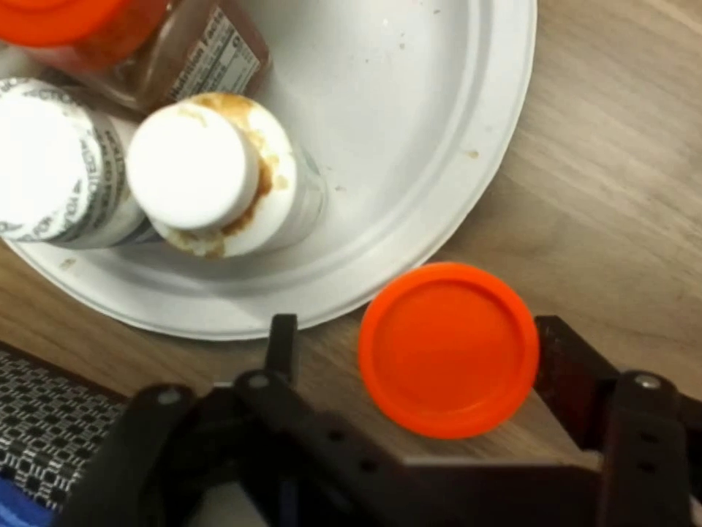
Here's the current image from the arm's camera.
Between point (354, 500) and point (327, 356), which is nearer the lens?
1) point (354, 500)
2) point (327, 356)
Answer: 1)
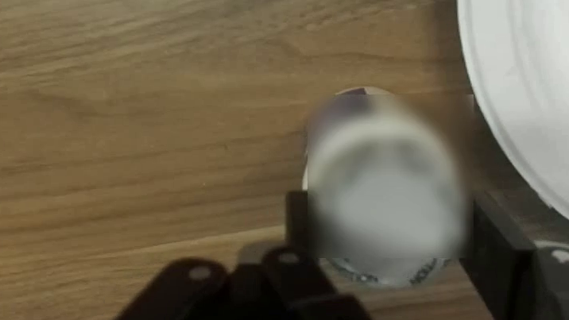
Between point (15, 248) and point (493, 133), which is nearer the lens?
1) point (15, 248)
2) point (493, 133)
Answer: 2)
